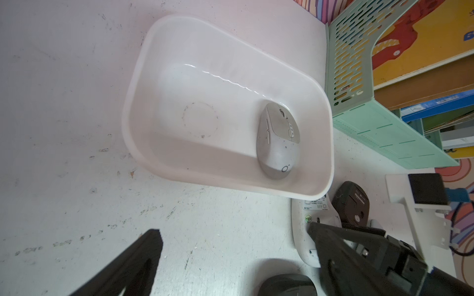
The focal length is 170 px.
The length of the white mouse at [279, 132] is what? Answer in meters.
It's about 0.106 m long.
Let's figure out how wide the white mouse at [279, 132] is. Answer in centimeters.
Somewhere near 6.0 cm.
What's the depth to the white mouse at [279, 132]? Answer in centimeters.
22.8 cm.
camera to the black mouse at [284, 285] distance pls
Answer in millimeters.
Close to 197 mm.
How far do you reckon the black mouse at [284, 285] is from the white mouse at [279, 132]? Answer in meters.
About 0.176 m, straight-line.
